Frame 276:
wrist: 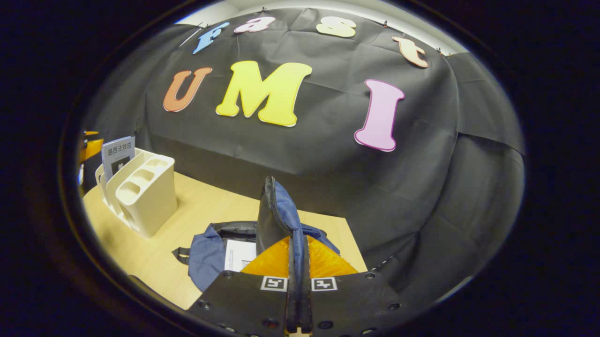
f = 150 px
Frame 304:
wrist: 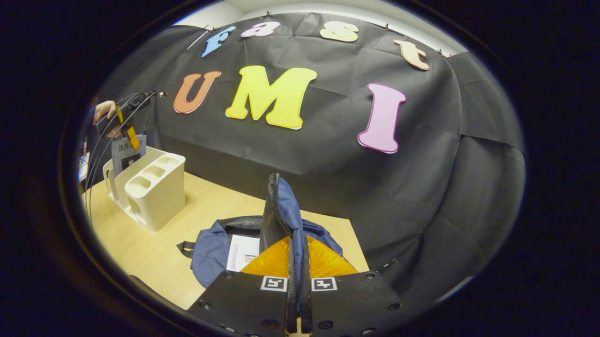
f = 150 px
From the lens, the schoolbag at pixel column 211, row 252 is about 0.293 metres away.
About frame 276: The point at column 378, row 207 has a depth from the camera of 0.600 metres.
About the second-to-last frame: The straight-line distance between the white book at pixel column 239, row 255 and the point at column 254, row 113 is 0.556 metres.
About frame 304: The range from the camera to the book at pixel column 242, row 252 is 0.328 metres.
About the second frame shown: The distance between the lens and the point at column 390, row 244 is 0.620 metres.
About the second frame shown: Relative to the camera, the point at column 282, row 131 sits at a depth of 0.577 metres.
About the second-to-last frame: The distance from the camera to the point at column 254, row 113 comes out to 0.534 metres.
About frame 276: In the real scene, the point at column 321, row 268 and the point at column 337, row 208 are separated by 0.594 metres, point to point.
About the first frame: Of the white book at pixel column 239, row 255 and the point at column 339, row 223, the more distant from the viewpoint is the point at column 339, row 223.
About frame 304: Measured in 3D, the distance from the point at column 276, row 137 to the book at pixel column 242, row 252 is 0.480 metres.
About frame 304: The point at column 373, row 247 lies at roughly 0.649 metres from the camera.
